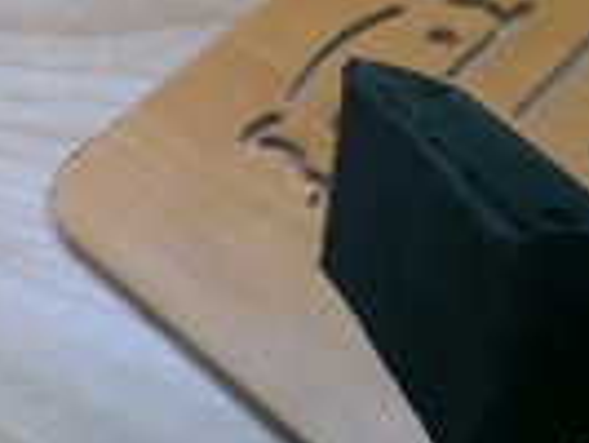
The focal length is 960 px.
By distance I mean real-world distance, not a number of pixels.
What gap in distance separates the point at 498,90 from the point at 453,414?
12.4 cm

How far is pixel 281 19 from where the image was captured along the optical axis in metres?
0.216

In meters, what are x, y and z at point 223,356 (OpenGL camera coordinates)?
(-0.013, -0.023, -0.173)

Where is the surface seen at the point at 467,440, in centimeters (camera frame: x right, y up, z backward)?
(1.3, -1.8, -8.9)

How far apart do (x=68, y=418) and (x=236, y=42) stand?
3.56 inches

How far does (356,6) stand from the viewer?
0.218 metres

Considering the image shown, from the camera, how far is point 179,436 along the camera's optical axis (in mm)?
167

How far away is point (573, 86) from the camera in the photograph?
0.206 m

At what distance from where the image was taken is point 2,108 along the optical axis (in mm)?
205

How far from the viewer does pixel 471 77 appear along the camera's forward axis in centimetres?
20.6

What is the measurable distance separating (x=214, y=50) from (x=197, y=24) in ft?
0.043

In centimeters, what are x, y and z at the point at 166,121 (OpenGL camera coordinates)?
(-2.6, 2.0, -20.0)

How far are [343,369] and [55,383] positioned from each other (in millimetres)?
49

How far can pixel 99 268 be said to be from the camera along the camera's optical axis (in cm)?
18.4

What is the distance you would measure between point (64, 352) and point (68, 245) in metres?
0.023

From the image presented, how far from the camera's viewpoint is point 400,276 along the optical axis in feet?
0.324

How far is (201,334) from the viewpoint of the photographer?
0.573 ft
